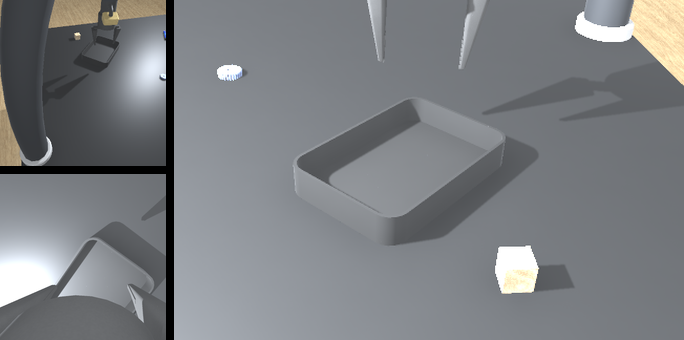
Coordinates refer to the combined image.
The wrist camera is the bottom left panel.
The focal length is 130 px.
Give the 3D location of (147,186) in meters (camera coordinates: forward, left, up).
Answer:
(0.192, -0.103, 0.111)

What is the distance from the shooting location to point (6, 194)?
0.23 m

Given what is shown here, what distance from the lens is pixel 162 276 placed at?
0.21 meters

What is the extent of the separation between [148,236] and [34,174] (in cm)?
20.8

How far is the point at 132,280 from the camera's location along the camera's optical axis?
0.22 metres

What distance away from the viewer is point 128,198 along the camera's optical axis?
201 mm

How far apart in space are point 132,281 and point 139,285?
0.02 metres

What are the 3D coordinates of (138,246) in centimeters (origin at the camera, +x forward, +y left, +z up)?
(21.2, -9.7, 1.8)

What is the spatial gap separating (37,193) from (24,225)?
2.23 inches

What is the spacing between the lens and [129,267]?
0.22 metres

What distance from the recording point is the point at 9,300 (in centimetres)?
27.2

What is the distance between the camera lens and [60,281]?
245 millimetres

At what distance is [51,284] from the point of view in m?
0.25
